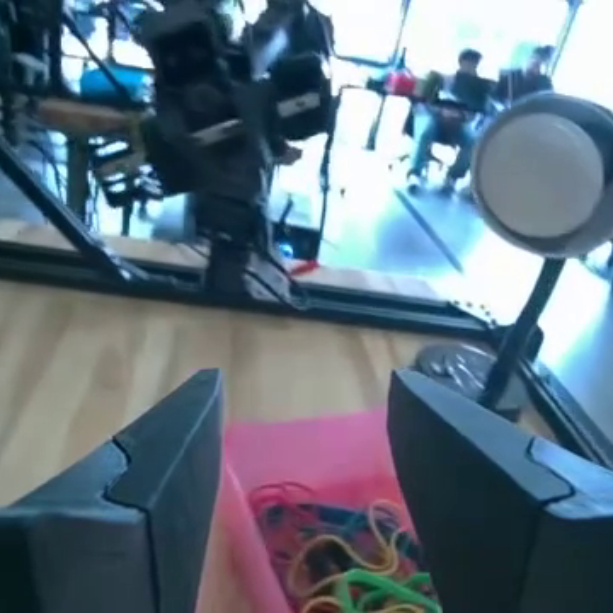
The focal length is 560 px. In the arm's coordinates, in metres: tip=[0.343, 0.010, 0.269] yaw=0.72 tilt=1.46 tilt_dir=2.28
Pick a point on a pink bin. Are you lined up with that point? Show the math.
Pink bin: at (327, 452)
Going straight down, the gripper lands: below the image
Offset right in the image ≈ 0.073 m
Offset up in the image ≈ 0.268 m
Image right, in the arm's axes = (cos(yaw), sin(yaw)) = (cos(0.72), sin(0.72)) = (0.752, 0.659)
Image up, in the arm's axes = (-sin(yaw), cos(yaw)) = (-0.659, 0.752)
Move = offset right × image right + offset up × image up = 0.073 × (0.752, 0.659) + 0.268 × (-0.659, 0.752) = (-0.122, 0.250) m
Goal = tip + move = (0.343, 0.010) + (-0.122, 0.250) = (0.221, 0.260) m
Length of the move = √((-0.122)² + 0.250²) = 0.278 m
Lined up (within 0.02 m)? 0.278 ≥ 0.02, so no
